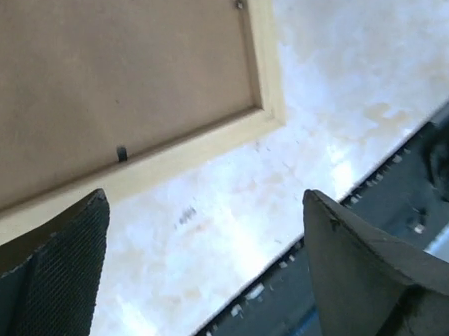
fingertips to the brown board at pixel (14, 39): 10.4 cm
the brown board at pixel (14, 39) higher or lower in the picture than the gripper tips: higher
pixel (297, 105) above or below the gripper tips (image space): above
